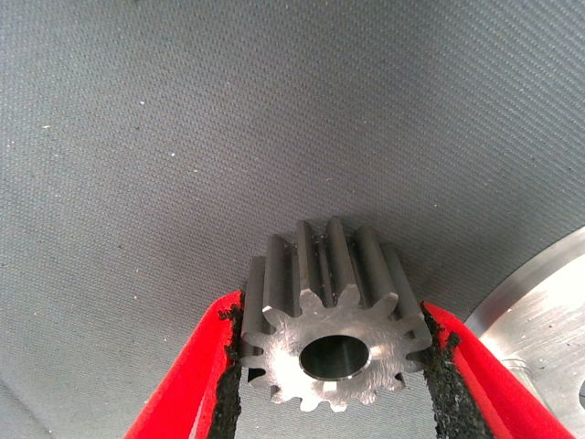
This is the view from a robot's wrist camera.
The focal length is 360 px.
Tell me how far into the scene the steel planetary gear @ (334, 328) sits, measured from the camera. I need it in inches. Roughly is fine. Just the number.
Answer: 3
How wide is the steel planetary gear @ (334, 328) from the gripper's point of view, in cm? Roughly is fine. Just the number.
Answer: 4
